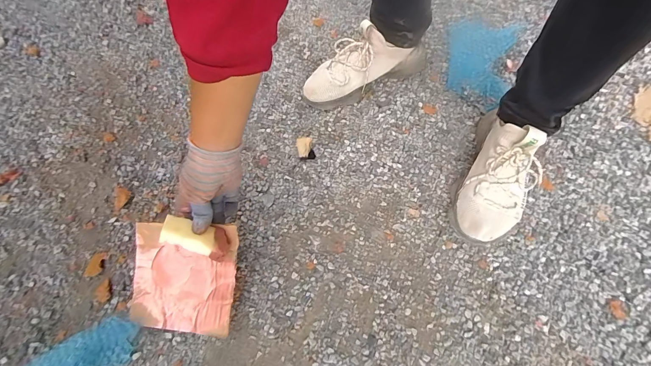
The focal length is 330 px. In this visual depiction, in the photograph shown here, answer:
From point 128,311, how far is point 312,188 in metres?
0.341

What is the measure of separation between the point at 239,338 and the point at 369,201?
29.1 cm

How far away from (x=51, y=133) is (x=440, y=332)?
800mm

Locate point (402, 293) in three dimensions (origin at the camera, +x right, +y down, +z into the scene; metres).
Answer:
(0.114, 0.165, 0.485)

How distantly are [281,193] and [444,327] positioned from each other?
13.00 inches

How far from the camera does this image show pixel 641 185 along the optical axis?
1.816 feet

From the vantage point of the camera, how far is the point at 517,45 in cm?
70.2

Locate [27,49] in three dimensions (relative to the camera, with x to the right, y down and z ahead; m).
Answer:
(-0.706, -0.317, 0.772)

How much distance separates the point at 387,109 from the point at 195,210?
40.6cm

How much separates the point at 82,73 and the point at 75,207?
34.2 centimetres

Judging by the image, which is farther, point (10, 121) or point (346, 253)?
point (10, 121)

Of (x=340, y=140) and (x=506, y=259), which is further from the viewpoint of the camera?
(x=340, y=140)

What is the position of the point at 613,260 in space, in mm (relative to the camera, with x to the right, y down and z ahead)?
(444, 119, 501)

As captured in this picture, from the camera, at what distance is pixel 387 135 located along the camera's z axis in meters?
0.618

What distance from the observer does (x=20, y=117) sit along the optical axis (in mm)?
673

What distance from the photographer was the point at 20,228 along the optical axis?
1.807 feet

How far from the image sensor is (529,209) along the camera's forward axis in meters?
0.546

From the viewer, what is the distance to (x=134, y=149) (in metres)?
0.634

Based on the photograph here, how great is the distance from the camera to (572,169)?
57.9 cm

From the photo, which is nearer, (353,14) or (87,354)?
(87,354)

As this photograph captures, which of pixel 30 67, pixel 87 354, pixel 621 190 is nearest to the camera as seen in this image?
pixel 87 354

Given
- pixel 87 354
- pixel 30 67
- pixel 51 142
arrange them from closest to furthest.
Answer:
pixel 87 354
pixel 51 142
pixel 30 67

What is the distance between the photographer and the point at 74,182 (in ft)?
1.970
